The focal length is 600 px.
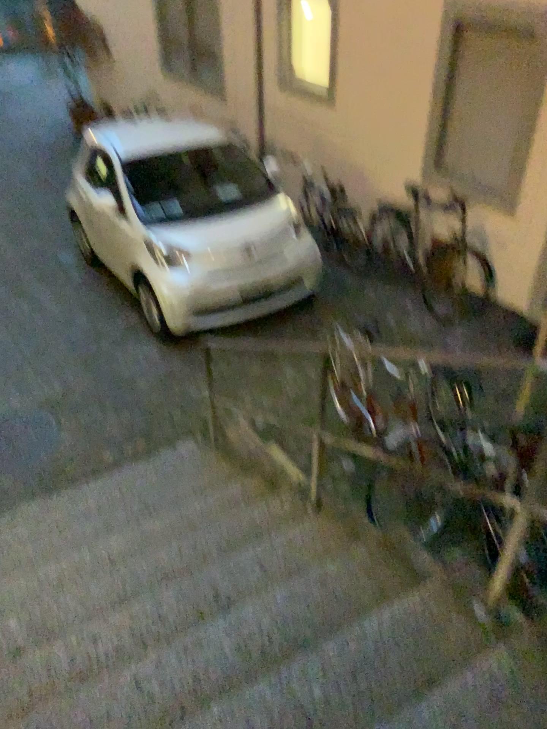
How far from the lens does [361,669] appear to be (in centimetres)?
169

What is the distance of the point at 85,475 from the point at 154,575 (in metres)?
1.76

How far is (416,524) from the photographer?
143 inches

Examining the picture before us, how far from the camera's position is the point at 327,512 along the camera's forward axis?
3.69 metres

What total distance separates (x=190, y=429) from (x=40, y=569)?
1.73 meters

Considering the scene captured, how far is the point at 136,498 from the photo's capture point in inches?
143

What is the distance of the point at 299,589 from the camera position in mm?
2182

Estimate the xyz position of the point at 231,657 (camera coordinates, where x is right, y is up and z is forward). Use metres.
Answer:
(-0.13, -0.95, 1.90)

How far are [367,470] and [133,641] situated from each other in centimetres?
221

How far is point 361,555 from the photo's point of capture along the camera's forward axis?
2395mm

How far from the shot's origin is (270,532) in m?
2.75

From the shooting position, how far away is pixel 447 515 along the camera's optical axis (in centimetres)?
367

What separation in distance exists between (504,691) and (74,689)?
1364mm

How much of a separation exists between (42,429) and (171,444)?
1064 mm

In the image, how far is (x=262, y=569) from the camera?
2.45 m

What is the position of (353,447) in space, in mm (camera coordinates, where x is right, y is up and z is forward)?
(578, -645, 4285)

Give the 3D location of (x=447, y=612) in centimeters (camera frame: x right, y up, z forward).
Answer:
(53, -78, 183)
